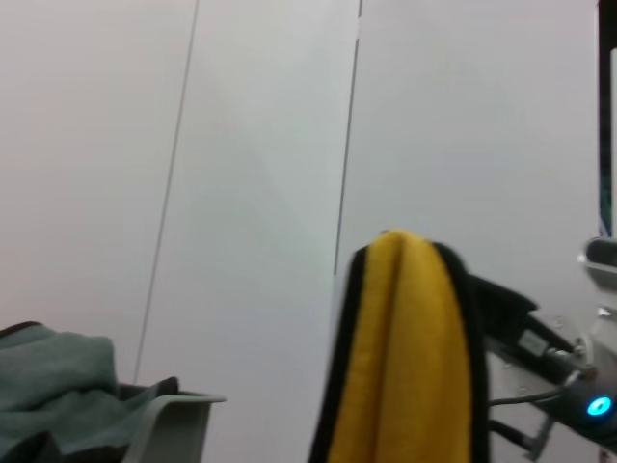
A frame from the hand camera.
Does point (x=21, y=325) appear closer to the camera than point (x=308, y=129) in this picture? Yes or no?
Yes.
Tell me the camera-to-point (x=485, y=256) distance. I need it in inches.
34.0 inches.
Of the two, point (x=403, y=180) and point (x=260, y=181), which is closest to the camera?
Point (x=260, y=181).
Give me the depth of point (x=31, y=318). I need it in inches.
19.9 inches.
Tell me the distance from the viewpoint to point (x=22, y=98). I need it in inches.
20.3 inches.
